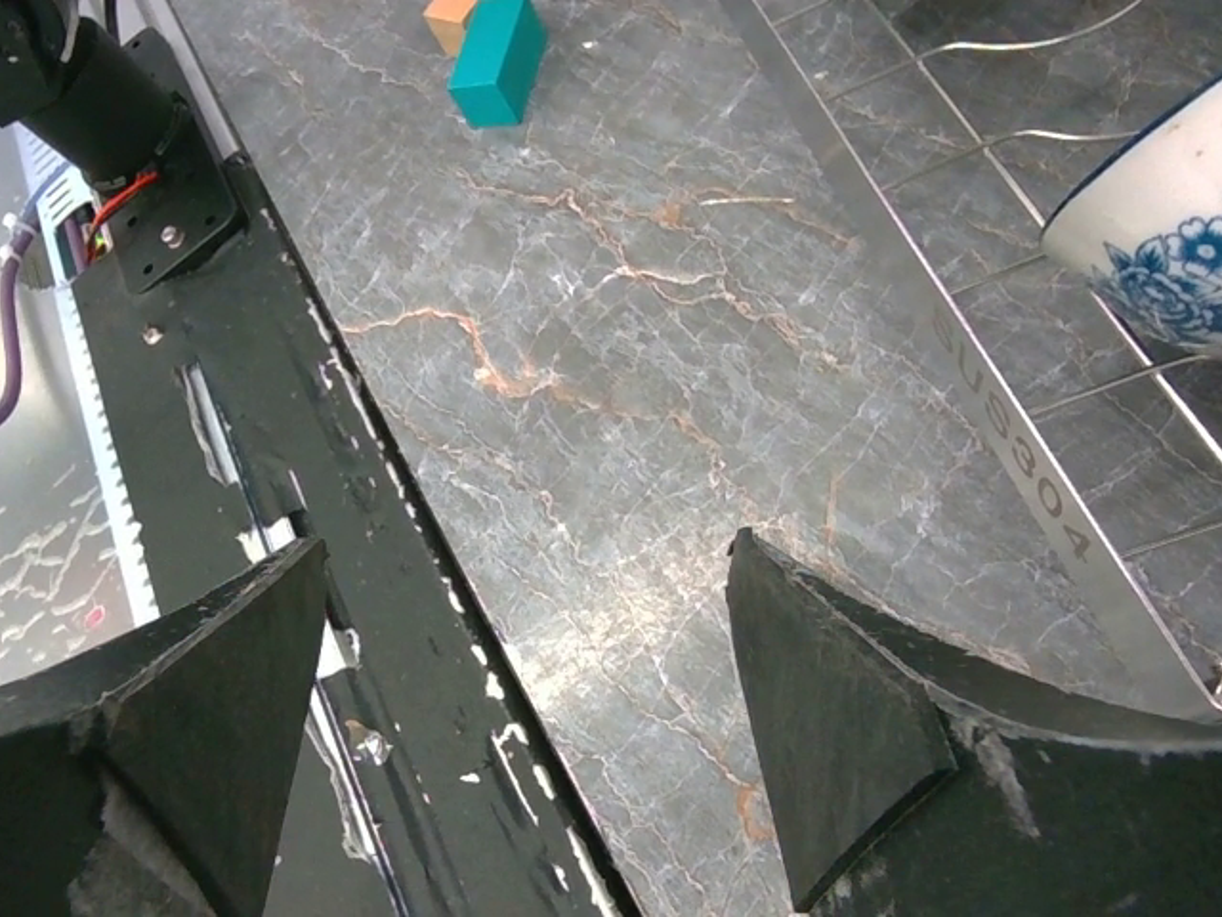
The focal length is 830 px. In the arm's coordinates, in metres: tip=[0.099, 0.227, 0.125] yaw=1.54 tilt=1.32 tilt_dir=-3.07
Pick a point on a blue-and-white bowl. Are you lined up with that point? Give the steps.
Blue-and-white bowl: at (1198, 230)
Spot straight below the gripper: (676, 660)
Gap right in the image: about 0.118 m
Gap up in the image: about 0.047 m
Image right, in the arm's axes = (cos(yaw), sin(yaw)) = (cos(1.54), sin(1.54)) = (0.031, 1.000)
Image up, in the arm's axes = (-sin(yaw), cos(yaw)) = (-1.000, 0.031)
Move = gap right * image right + gap up * image up = 0.118 * (0.031, 1.000) + 0.047 * (-1.000, 0.031) = (-0.043, 0.119) m
Goal = tip + move = (0.099, 0.227) + (-0.043, 0.119) = (0.056, 0.346) m
Length of the move = sqrt((-0.043)^2 + 0.119^2) = 0.127 m
Lined up (within 0.02 m)? 0.127 >= 0.02, so no
